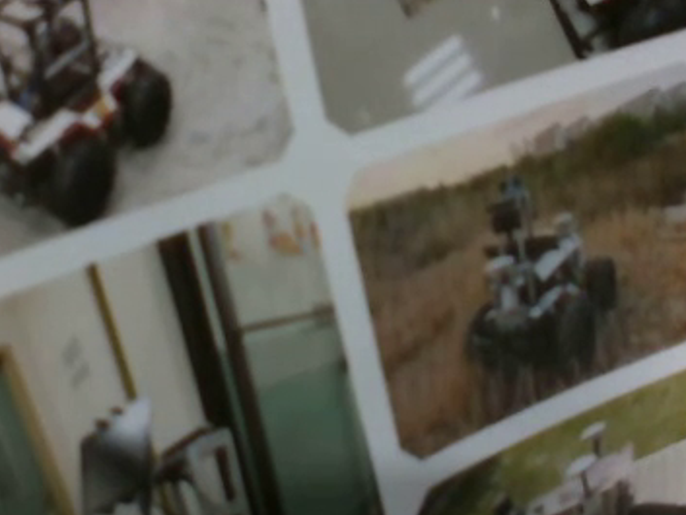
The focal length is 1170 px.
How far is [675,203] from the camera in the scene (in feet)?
0.40

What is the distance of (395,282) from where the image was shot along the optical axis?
10.7 cm

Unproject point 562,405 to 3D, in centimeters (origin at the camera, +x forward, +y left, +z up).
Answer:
(12.0, -2.2, -1.5)

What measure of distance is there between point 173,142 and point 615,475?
2.35 inches

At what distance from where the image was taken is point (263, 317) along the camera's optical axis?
10.2cm

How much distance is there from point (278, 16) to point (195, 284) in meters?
0.02

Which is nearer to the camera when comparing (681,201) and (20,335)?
(20,335)

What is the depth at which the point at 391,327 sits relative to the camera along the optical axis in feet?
0.35

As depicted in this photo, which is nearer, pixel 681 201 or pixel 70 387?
pixel 70 387

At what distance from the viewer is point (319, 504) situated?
10.6 centimetres

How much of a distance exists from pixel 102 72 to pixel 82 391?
26mm

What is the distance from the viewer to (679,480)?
0.13m

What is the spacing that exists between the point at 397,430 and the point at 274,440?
1.3cm

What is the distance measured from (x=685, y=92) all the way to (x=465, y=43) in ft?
0.08

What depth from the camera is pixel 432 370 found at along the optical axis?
0.365 ft

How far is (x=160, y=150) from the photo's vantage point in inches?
3.75

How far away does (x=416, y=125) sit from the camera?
106 mm

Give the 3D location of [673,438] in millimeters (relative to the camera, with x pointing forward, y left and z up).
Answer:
(127, -35, -19)

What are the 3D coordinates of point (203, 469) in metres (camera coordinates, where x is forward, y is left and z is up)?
(0.099, 0.012, -0.018)
